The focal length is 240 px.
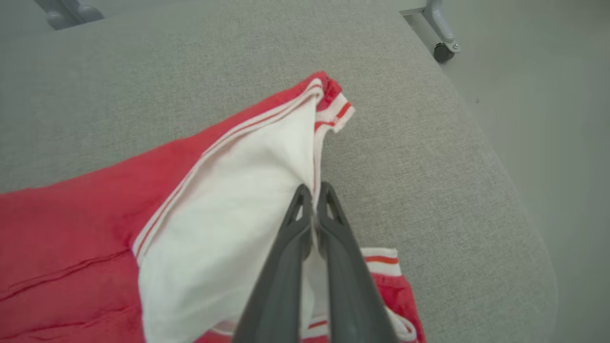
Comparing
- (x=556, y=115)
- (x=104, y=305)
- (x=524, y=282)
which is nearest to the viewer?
(x=104, y=305)

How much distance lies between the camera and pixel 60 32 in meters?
0.259

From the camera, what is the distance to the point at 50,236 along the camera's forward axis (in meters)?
0.156

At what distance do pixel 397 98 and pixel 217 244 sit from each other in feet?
0.712

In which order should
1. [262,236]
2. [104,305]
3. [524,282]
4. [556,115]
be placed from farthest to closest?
[556,115]
[524,282]
[104,305]
[262,236]

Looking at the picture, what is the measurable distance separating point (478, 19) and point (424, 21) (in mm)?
349

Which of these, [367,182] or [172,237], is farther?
[367,182]

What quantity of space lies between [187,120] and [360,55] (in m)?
0.196

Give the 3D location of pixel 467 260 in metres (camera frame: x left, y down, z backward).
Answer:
(-0.134, 0.074, -0.189)

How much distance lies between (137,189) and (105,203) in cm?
2.4

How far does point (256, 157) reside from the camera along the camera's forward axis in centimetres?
12.8

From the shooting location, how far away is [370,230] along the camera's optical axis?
188 mm

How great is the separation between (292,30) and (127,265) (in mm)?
278

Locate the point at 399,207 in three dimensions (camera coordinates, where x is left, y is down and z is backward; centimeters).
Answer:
(-8.0, 3.1, -19.7)

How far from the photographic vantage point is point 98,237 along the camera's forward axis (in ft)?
0.529

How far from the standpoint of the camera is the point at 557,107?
0.772 metres

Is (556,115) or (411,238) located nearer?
(411,238)

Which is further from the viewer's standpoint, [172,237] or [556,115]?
[556,115]

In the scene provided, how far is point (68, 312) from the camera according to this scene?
14.6 cm

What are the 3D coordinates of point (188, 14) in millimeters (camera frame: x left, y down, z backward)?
(141, -190, -278)

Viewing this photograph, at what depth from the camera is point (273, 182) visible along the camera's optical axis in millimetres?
123

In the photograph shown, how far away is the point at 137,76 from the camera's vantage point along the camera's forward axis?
227 mm

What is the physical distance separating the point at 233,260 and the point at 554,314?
26.8cm
